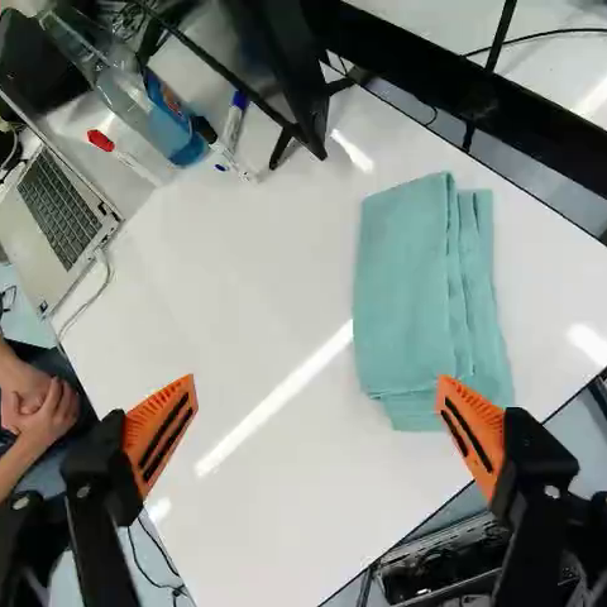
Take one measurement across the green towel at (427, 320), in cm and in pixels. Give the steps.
True size ≈ 25.2 cm
Endpoints: (412, 181), (439, 426)
Size in pixels = √((439 − 412)² + (426 − 181)²) = 246 px
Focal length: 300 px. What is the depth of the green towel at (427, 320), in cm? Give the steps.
Depth = focal length × true size ÷ size in pixels = 300 × 25.2 ÷ 246 = 30.7 cm
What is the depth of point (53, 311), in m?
0.517
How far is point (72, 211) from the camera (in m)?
0.528
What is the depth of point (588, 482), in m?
0.860
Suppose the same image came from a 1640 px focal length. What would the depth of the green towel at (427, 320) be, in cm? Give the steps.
Depth = focal length × true size ÷ size in pixels = 1640 × 25.2 ÷ 246 = 168.0 cm
